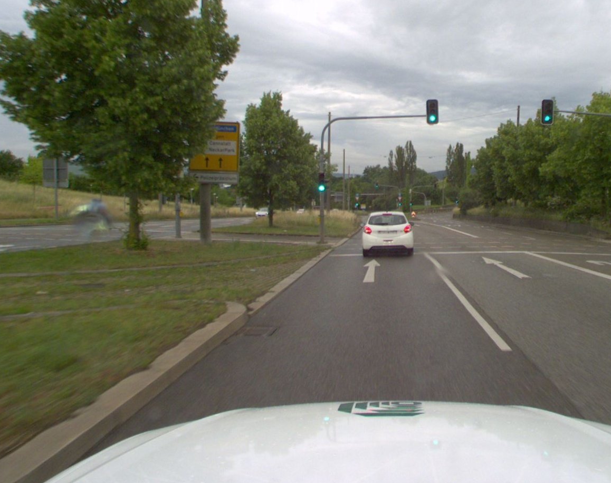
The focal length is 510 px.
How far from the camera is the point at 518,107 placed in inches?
2055

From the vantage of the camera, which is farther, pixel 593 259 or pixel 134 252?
pixel 134 252

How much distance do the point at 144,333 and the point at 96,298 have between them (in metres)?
2.68

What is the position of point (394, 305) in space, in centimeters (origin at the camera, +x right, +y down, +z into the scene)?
(143, 99, 796)

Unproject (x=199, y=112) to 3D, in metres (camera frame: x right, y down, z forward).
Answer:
(-2.78, -3.44, 14.11)

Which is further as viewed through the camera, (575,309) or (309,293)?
(309,293)

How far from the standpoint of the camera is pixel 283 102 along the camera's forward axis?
32.8 meters

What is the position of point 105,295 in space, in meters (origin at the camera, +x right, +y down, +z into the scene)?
(-3.13, 0.82, 8.81)

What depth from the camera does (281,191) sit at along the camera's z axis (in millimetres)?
30825

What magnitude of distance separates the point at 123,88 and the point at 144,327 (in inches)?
345

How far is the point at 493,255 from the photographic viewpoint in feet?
48.8

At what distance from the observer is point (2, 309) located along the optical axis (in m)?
7.53

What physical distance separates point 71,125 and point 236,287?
8912 mm

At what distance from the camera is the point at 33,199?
175 ft

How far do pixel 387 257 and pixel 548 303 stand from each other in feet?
26.1

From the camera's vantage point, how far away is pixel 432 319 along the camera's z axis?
694 centimetres

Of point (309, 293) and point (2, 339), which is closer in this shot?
point (2, 339)

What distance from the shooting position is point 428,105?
21164 mm

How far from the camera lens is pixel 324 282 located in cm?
1090

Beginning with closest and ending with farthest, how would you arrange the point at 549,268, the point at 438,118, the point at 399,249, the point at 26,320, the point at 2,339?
the point at 2,339 → the point at 26,320 → the point at 549,268 → the point at 399,249 → the point at 438,118

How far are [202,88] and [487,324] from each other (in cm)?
1032

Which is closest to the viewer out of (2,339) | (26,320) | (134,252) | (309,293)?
(2,339)

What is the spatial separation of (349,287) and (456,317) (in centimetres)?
334
